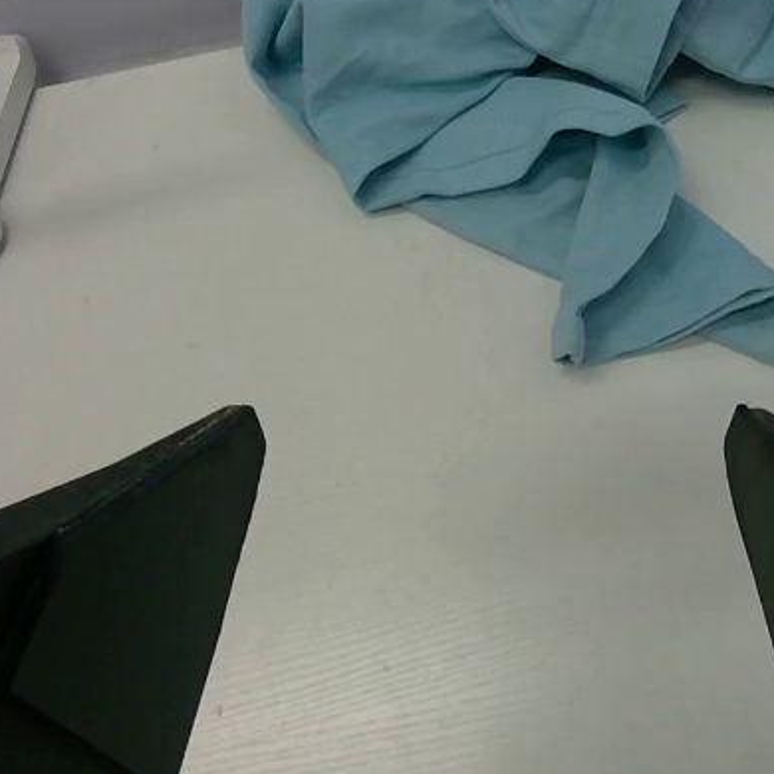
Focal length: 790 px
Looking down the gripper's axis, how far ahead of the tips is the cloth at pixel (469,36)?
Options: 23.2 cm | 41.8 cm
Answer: 41.8 cm
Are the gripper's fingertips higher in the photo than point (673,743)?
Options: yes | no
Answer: yes
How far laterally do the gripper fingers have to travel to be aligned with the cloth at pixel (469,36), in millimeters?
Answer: 15 mm left
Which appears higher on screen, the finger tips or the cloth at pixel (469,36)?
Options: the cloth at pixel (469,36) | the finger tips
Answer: the cloth at pixel (469,36)
